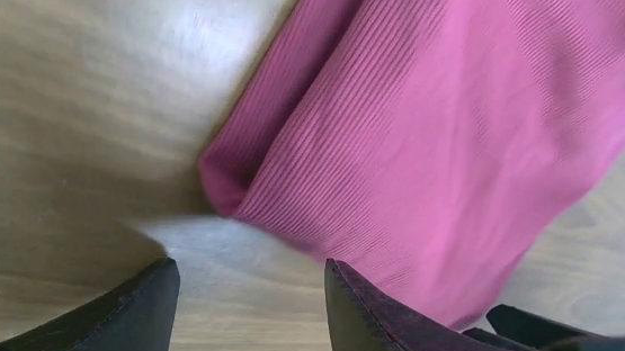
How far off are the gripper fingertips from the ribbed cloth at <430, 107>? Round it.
3 in.
